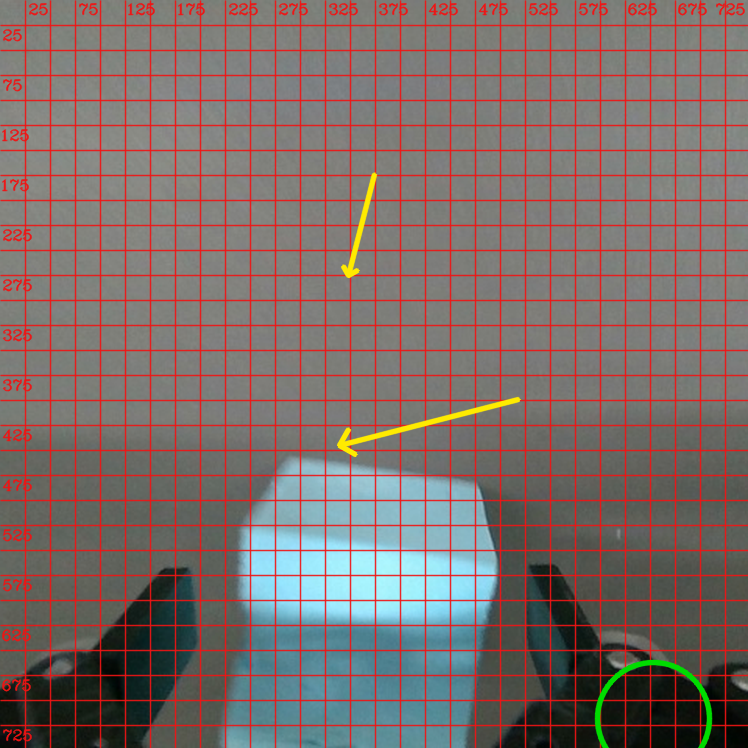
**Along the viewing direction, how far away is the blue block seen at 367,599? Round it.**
6 inches, roughly.

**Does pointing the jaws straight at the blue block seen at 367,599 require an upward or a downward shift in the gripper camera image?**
Up, in the image.

